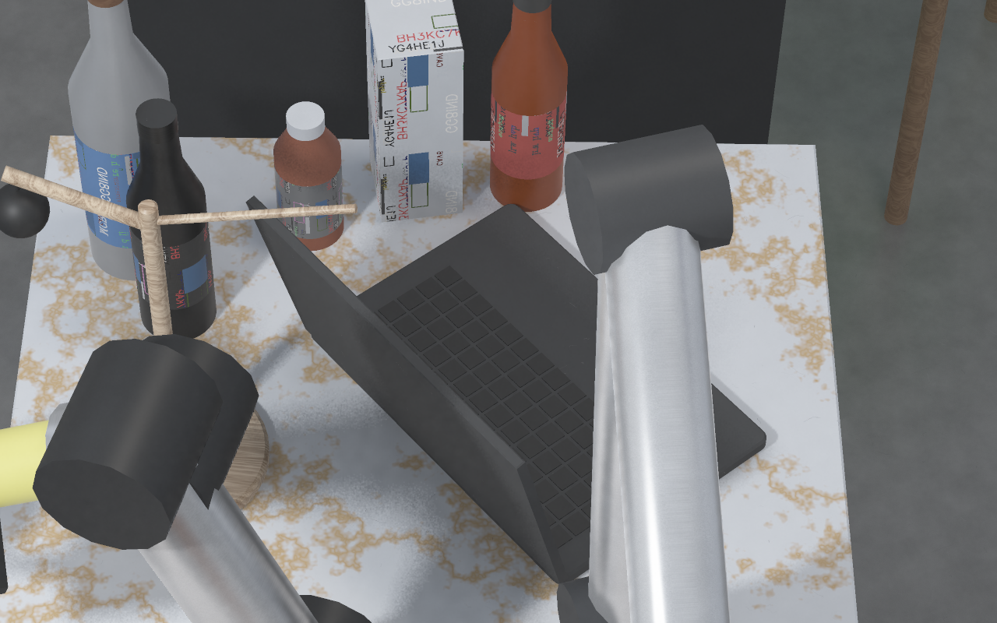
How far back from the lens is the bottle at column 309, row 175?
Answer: 2.27 m
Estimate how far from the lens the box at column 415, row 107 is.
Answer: 2.26 m
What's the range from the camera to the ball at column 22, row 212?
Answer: 1.98 m
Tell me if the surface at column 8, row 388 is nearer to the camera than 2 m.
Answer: no
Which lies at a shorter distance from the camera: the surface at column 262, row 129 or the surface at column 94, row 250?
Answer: the surface at column 94, row 250
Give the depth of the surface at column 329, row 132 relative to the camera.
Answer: 2.28 m
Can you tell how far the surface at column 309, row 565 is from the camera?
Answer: 2.15 m
